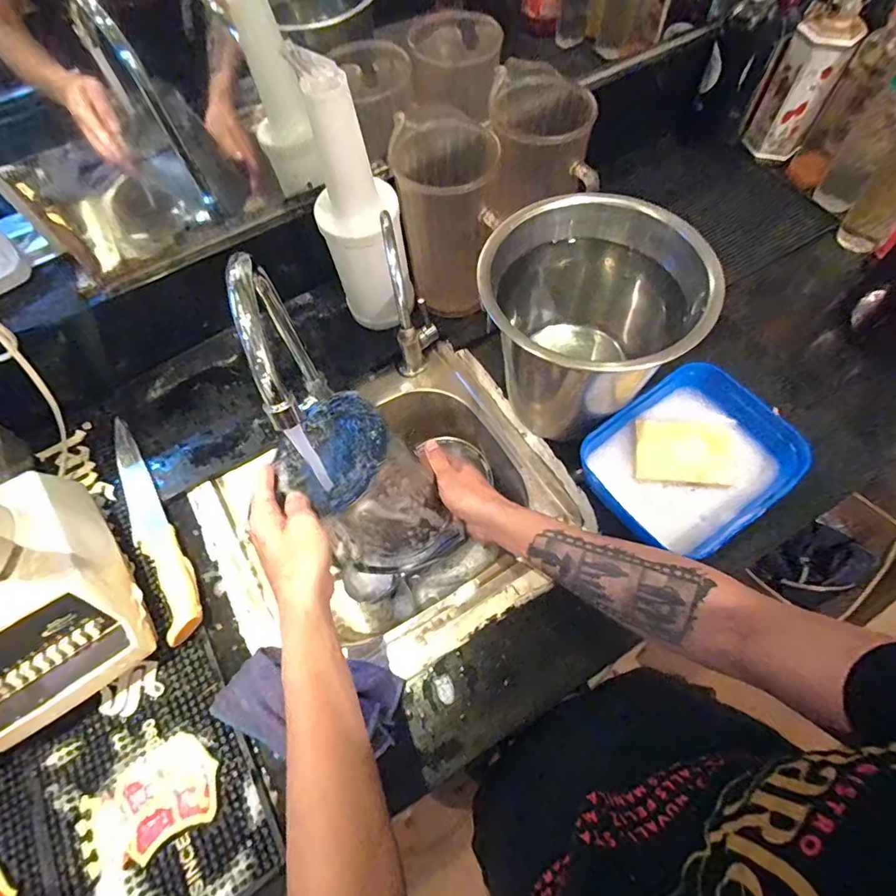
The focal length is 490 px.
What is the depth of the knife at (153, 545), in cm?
56.7
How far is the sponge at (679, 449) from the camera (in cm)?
53.6
